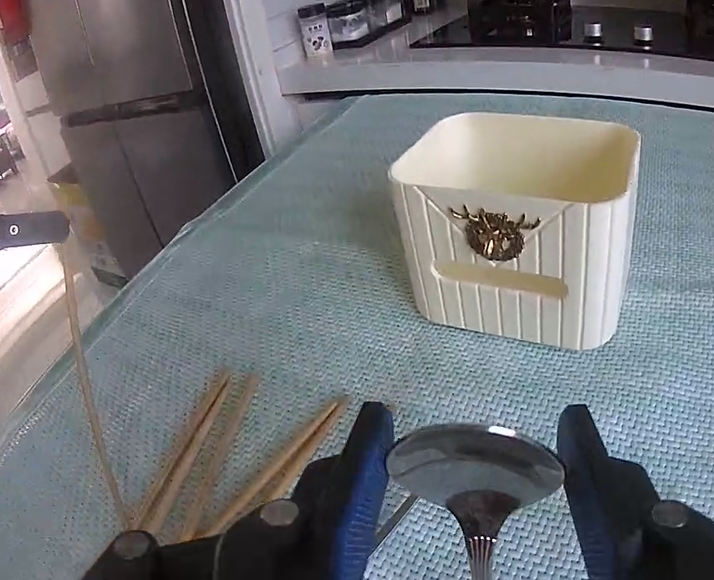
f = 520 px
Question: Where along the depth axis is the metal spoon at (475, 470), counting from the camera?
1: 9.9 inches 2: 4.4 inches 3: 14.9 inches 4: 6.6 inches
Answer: 2

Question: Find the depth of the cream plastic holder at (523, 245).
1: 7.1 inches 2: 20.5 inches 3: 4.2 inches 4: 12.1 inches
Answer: 4

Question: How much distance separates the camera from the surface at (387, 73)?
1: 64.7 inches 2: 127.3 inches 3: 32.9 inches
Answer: 3

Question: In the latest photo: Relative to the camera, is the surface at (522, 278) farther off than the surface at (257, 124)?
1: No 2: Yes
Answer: 1

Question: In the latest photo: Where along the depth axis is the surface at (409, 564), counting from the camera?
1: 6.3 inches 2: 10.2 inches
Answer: 2

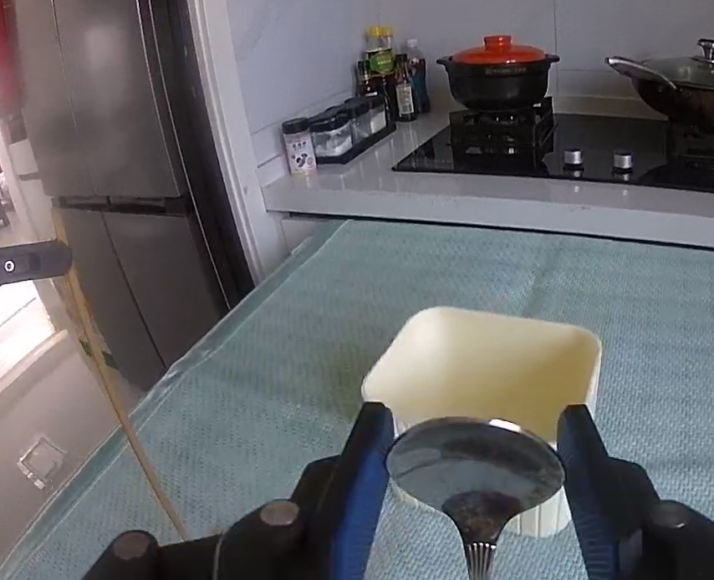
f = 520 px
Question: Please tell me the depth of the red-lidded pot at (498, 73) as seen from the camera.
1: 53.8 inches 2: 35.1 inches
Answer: 2

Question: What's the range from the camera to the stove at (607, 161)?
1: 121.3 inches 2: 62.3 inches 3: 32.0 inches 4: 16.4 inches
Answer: 3

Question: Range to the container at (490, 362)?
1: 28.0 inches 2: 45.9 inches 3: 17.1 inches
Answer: 3

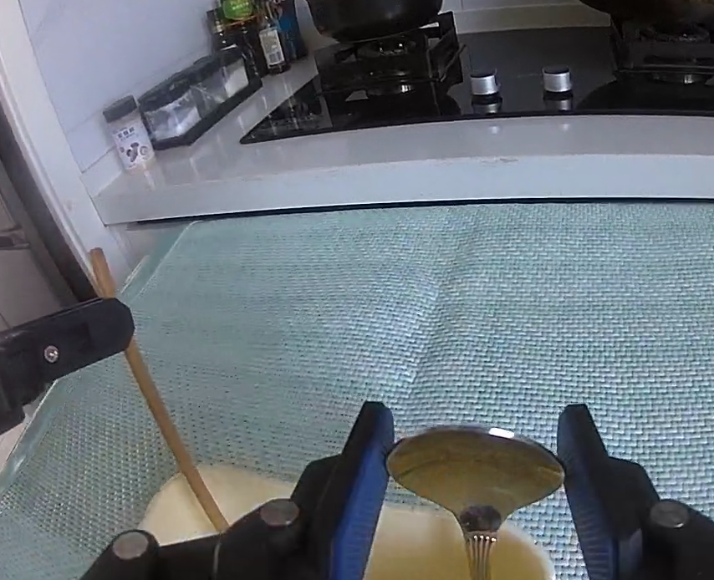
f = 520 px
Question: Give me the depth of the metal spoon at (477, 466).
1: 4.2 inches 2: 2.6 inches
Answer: 1

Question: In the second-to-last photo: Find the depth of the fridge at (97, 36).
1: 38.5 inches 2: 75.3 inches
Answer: 1

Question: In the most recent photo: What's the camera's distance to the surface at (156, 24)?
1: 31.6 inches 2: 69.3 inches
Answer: 1

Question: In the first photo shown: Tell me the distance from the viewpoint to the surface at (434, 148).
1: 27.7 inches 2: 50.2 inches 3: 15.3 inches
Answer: 3

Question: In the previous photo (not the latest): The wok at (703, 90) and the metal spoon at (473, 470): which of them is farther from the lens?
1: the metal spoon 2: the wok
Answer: 2

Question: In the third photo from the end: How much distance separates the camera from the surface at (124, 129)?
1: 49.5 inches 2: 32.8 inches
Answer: 1

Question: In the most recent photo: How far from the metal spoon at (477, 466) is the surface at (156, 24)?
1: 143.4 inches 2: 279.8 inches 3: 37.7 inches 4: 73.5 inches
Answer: 3

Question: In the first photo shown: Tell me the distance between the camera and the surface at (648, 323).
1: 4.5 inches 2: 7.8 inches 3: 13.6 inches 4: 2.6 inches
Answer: 3

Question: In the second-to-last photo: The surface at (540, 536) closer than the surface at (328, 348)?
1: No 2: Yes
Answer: 2

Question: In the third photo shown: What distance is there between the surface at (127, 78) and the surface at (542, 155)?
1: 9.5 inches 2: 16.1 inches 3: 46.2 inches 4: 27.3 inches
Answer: 4

